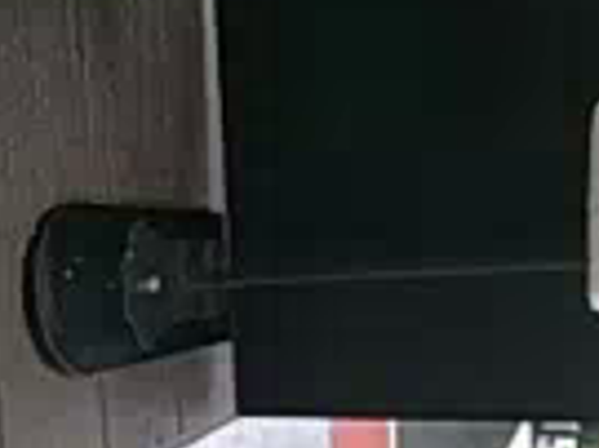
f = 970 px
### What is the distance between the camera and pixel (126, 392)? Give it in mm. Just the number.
465

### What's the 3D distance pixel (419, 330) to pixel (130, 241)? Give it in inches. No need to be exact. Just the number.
7

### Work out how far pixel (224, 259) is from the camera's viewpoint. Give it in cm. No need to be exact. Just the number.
58

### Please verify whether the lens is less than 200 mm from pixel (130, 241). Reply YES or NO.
NO

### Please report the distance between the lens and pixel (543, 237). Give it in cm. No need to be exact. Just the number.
50

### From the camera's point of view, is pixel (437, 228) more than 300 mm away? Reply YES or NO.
YES

